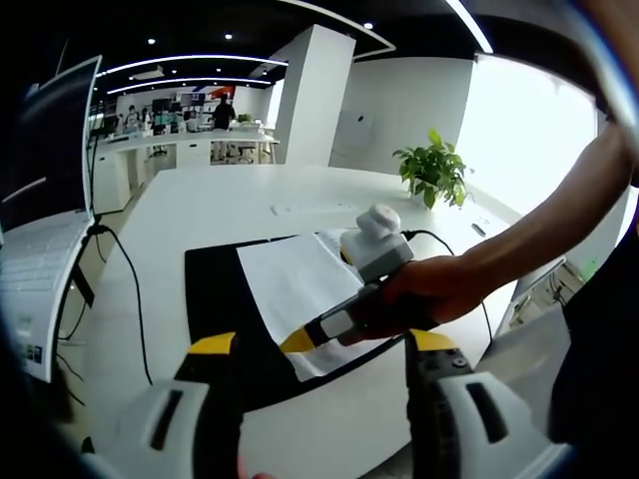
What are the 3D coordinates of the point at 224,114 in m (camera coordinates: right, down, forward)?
(-2.024, -2.594, 3.448)

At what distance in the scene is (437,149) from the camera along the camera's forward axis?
0.793 metres

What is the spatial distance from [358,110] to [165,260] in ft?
12.042

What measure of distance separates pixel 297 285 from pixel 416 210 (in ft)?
2.386

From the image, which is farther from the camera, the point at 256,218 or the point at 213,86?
the point at 213,86

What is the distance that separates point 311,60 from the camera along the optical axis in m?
2.034

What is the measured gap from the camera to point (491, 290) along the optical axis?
14.6 centimetres

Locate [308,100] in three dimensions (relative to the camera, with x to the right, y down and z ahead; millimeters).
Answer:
(-189, -1878, 2386)

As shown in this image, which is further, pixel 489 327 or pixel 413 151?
pixel 413 151

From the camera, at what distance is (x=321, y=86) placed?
2335 millimetres

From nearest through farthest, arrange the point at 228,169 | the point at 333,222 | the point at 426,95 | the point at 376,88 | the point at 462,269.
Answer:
1. the point at 462,269
2. the point at 333,222
3. the point at 228,169
4. the point at 426,95
5. the point at 376,88

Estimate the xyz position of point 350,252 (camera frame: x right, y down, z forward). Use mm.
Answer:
(32, 15, 233)

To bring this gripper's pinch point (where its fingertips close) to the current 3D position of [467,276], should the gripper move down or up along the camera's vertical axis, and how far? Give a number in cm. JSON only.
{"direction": "up", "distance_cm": 2.4}

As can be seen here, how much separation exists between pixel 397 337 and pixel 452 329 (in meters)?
0.125

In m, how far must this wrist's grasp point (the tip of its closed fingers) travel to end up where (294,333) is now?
0.126

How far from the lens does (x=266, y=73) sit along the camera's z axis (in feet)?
16.437

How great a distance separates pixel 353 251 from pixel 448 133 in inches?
107.54

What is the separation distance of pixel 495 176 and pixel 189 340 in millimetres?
2734

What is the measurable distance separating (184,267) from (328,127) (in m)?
3.016

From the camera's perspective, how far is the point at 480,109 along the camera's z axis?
1.588 meters

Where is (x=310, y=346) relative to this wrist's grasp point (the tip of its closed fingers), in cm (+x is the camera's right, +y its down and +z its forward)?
(-1.7, 6.3, 10.2)

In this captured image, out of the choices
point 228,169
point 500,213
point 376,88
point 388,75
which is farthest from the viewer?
point 376,88

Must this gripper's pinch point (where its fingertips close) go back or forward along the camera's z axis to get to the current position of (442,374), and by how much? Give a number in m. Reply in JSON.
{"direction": "back", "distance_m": 0.052}

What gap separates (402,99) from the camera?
241.4 cm

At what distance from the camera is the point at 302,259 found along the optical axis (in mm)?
406

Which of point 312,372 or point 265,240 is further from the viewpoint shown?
point 265,240

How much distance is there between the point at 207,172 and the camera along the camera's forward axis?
31.70 inches
